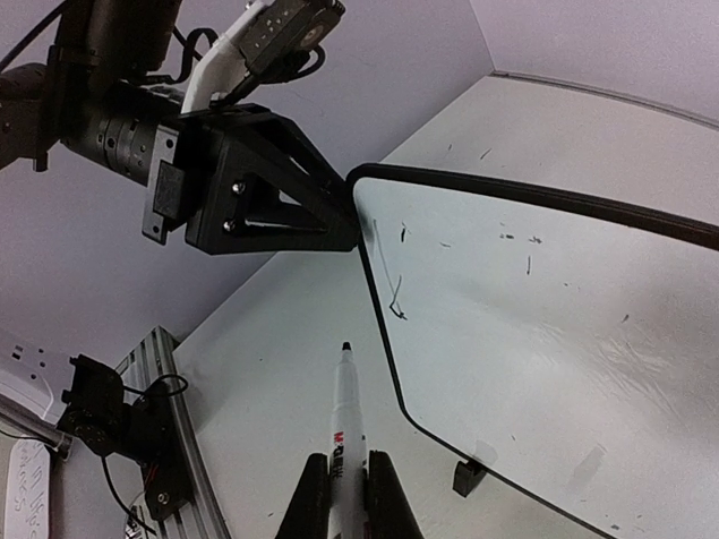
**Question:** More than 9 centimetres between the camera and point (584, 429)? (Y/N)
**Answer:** Y

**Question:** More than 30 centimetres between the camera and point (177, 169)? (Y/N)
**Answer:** N

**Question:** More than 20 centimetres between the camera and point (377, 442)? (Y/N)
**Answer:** Y

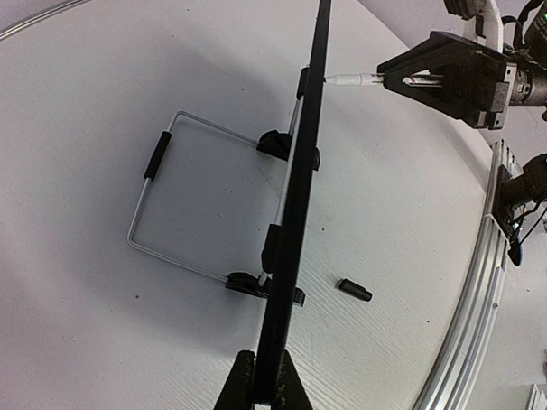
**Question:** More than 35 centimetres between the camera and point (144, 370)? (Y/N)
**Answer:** N

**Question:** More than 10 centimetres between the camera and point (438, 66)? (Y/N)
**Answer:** Y

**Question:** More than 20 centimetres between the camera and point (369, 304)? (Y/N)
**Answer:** Y

